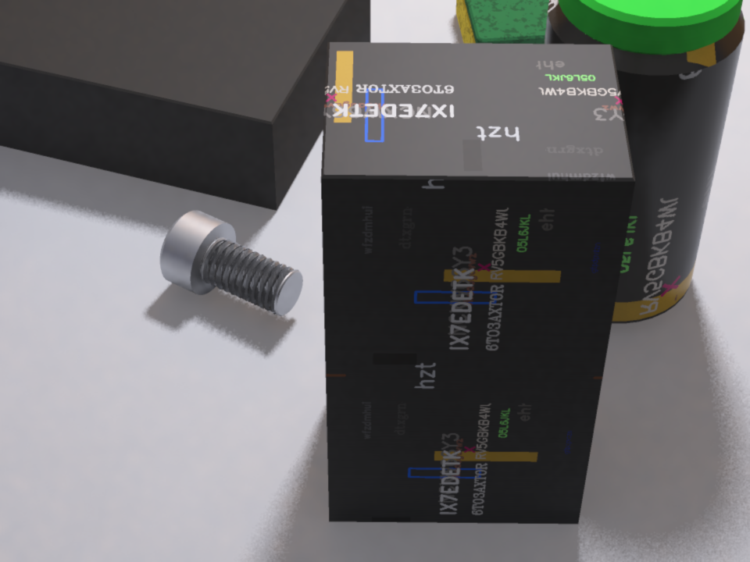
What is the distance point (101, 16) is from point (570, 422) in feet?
0.98

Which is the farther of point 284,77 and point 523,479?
point 284,77

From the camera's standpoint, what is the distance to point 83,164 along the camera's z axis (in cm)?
68.2

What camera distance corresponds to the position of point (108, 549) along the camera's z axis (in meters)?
0.54

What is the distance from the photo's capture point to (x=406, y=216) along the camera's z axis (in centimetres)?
44.4

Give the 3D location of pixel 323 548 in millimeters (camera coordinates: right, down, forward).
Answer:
(-18, 93, 541)

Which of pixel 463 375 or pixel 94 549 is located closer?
pixel 463 375

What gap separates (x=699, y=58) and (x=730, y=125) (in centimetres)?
18.8

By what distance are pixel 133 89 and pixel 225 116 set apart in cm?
4.2

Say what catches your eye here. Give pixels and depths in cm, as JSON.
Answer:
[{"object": "box", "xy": [468, 275], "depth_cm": 46.1}]

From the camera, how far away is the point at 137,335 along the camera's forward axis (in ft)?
2.01

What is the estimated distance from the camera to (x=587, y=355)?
485 mm

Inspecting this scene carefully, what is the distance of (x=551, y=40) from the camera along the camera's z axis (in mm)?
546

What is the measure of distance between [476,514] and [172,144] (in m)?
0.22

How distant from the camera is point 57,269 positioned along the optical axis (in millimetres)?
638

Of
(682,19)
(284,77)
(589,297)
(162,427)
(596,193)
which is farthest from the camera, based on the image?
(284,77)

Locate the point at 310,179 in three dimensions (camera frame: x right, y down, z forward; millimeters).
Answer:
(-28, -44, 678)

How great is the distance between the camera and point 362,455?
52.1 cm
